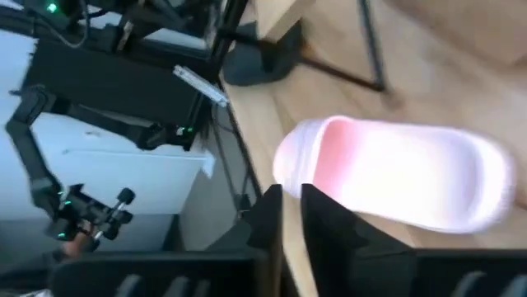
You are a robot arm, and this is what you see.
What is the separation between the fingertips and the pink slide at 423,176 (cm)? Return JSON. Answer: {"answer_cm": 17.6}
